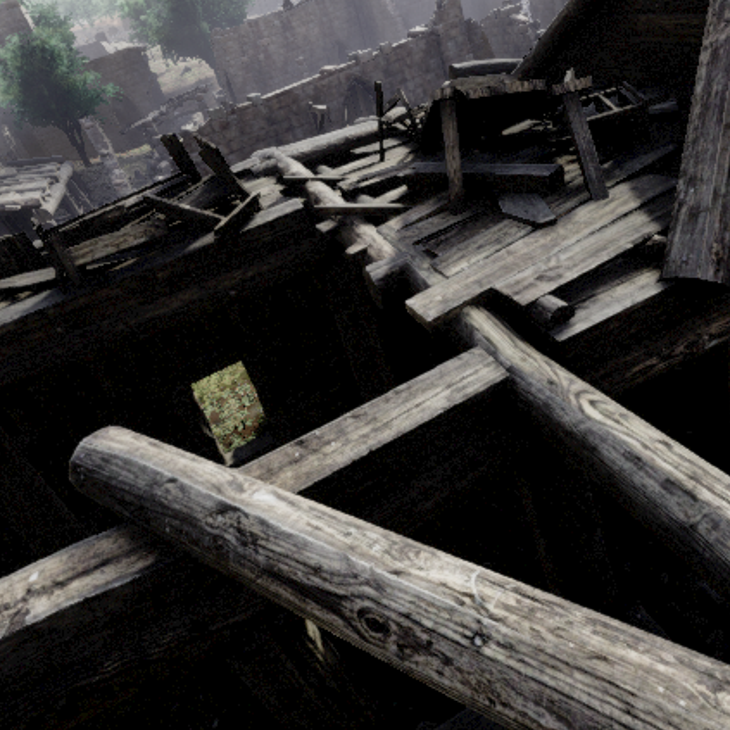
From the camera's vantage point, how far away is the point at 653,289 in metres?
3.70

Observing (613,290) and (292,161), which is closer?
(613,290)

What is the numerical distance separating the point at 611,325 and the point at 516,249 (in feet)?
3.44

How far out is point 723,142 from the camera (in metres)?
3.45

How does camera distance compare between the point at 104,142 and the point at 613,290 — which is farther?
the point at 104,142

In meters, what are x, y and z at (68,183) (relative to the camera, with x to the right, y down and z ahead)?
(-14.47, -9.02, 26.90)

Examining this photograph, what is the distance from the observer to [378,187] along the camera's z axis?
266 inches

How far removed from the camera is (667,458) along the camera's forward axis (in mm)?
2607

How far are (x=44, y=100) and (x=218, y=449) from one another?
2897 cm

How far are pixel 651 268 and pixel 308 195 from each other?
447 cm

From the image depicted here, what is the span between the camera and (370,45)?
37399 mm

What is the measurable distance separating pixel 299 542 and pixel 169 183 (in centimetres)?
697

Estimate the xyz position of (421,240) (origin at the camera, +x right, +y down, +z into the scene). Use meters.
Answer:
(0.55, -1.19, 5.05)

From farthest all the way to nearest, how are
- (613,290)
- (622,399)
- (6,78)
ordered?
(6,78) → (622,399) → (613,290)

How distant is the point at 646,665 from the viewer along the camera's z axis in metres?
1.79

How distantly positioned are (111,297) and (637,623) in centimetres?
624

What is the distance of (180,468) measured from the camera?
123 inches

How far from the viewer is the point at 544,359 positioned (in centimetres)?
349

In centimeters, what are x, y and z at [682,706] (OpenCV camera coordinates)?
(92, 96, 168)

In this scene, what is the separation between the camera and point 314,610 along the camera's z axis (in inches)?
95.8

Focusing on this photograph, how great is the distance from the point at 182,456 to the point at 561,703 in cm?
223

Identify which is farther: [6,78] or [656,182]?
[6,78]

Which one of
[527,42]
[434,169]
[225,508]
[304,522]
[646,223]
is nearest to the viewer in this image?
[304,522]
